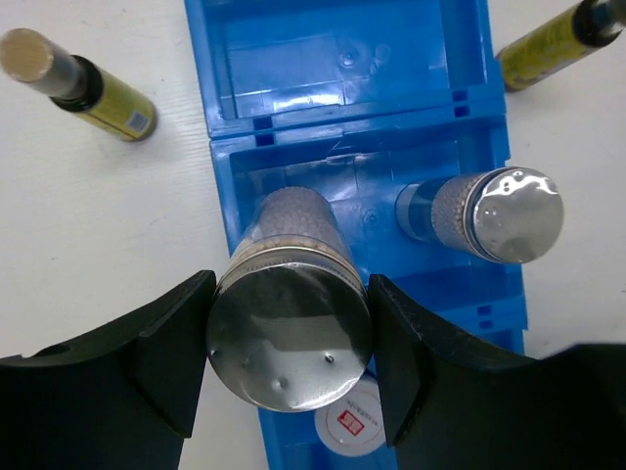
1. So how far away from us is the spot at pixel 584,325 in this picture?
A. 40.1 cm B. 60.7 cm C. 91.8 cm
A
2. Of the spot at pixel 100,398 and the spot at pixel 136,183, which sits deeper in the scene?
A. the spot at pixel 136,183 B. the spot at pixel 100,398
A
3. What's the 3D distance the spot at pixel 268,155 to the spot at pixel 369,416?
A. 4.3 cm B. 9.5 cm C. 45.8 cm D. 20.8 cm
D
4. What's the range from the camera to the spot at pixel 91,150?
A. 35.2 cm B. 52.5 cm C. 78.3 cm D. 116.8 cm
A
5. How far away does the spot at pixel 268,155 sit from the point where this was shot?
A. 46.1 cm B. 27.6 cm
B
